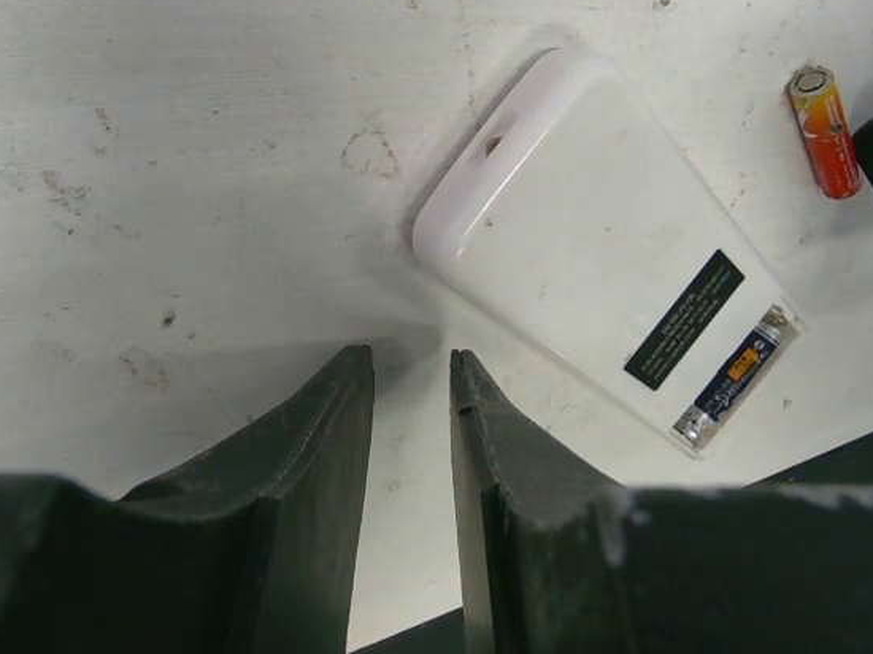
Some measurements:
Q: If a conveyor moved the reddish battery at x=813, y=91 sideways until it reached the gripper, would it carry the reddish battery at x=813, y=91 right or left in the camera image?
A: left
Q: Taking leftward in the camera view as positive, is the sideways position of the reddish battery at x=813, y=91 minus that of the gripper negative or positive?
A: negative
